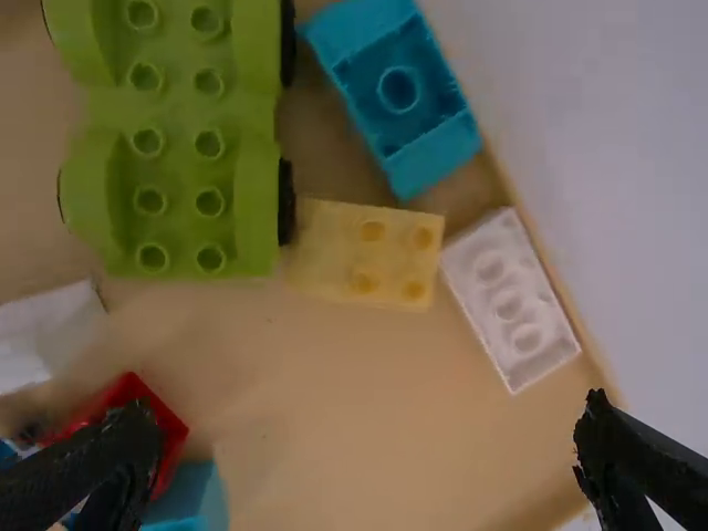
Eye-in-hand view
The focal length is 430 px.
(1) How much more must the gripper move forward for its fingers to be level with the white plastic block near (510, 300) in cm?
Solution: 6.5
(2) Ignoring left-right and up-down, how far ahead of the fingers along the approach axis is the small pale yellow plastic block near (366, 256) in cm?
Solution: 5.3
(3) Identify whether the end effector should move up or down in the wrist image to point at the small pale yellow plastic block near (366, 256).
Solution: up
